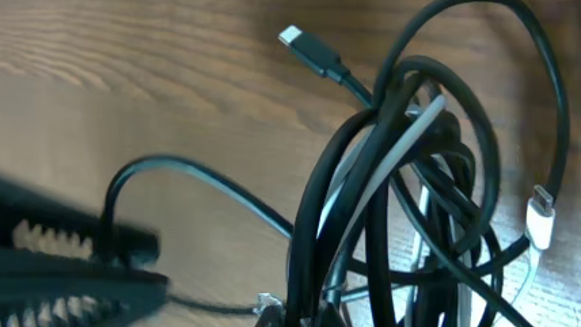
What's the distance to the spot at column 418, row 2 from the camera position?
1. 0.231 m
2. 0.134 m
1.

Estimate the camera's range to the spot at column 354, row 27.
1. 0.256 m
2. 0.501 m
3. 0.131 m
1.

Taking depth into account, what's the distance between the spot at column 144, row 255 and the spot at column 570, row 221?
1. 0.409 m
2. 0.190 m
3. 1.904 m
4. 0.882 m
2.

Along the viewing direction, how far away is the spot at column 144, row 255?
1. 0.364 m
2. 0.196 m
2.

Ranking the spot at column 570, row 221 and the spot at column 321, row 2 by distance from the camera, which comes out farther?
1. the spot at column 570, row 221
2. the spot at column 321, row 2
2.

